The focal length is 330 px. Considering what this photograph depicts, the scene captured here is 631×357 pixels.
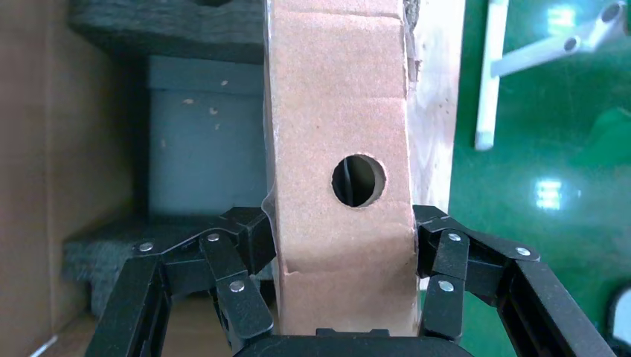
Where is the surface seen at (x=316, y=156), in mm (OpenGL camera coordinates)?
(0, 9, -119)

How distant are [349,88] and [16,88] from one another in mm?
322

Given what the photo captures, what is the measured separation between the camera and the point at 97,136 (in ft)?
1.244

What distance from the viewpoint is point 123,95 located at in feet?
1.348

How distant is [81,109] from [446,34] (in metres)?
0.478

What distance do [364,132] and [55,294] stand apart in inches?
15.16

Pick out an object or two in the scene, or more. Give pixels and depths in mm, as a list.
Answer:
- cardboard box (338, 112): 120 mm

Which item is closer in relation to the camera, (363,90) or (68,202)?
(363,90)

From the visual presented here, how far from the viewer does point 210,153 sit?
43.6 centimetres

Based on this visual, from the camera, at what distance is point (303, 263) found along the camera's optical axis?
11.9 cm

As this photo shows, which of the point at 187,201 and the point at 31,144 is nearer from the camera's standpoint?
the point at 31,144

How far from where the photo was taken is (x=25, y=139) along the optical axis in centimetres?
29.1

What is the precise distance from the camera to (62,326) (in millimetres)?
345

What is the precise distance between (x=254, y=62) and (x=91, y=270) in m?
0.305

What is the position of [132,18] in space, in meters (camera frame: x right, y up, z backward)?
(-0.191, 0.169, -0.332)

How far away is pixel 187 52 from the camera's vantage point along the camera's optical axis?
383mm

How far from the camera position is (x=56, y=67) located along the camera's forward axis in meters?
0.322

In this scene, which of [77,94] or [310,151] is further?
[77,94]
